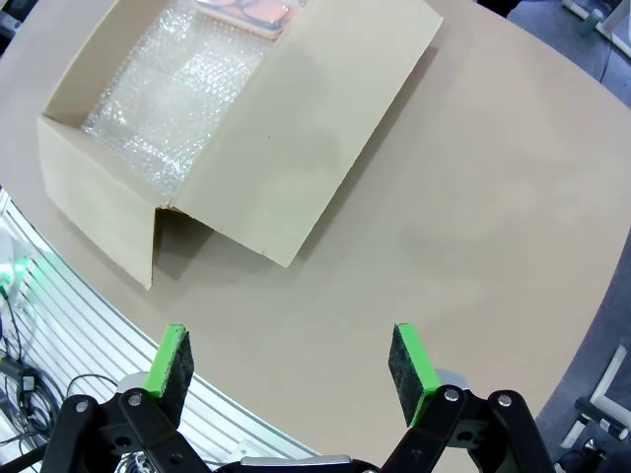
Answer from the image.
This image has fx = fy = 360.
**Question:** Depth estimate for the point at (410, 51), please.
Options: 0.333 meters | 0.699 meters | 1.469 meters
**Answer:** 0.333 meters

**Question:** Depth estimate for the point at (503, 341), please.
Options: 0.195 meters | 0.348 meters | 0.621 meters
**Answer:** 0.348 meters

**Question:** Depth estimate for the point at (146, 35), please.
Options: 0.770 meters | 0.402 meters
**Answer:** 0.402 meters

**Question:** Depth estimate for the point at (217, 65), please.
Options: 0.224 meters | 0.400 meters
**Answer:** 0.400 meters

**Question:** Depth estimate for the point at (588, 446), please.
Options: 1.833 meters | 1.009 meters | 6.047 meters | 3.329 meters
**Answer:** 1.009 meters

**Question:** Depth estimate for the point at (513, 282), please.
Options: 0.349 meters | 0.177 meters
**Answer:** 0.349 meters

